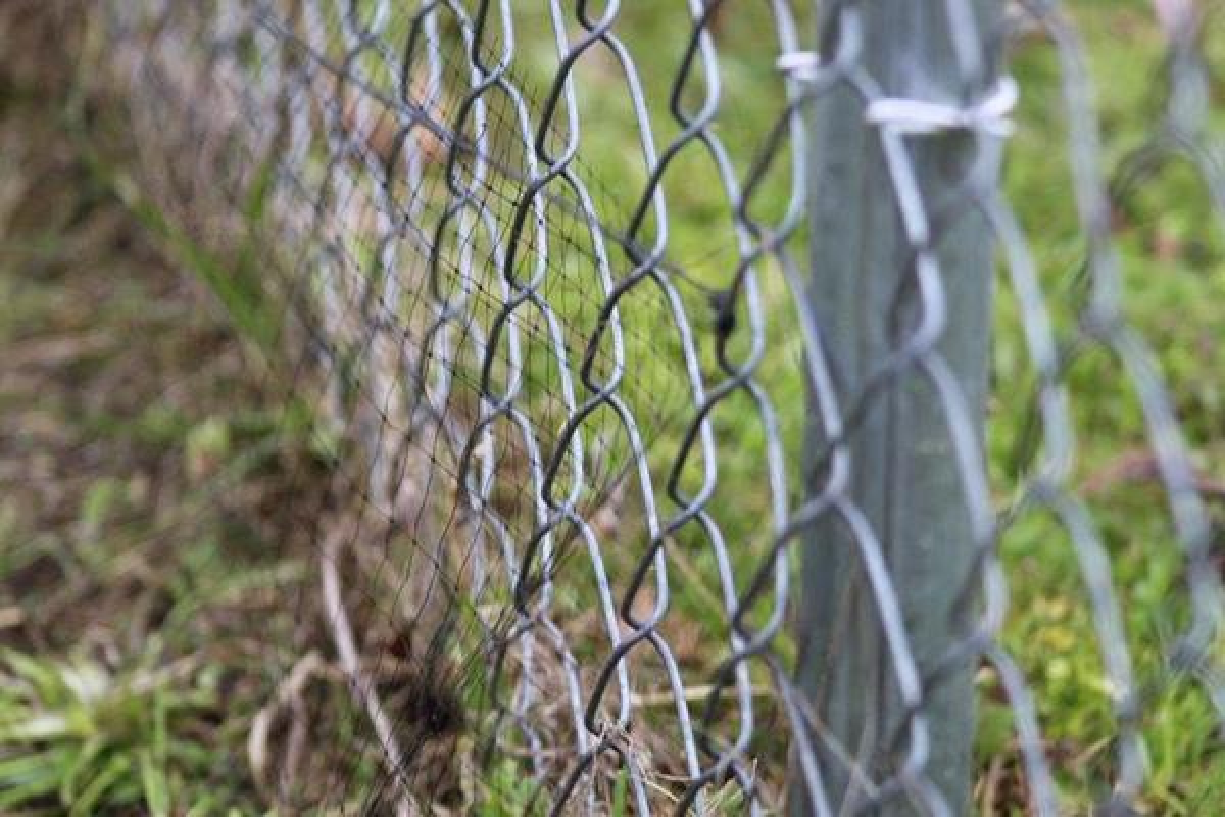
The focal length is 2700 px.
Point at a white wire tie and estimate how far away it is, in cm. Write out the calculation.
Pixel: (948, 113)
Edge pixels: (864, 117), (1015, 105)
Size in the image = √((1015 − 864)² + (117 − 105)²) = 151 px
True size ≈ 4.8 cm
Distance = focal length × true size / size in the image = 2700 × 4.8 / 151 = 85.8 cm
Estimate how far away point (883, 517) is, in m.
0.91
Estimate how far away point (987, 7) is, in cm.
86.8
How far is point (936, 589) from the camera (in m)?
0.91
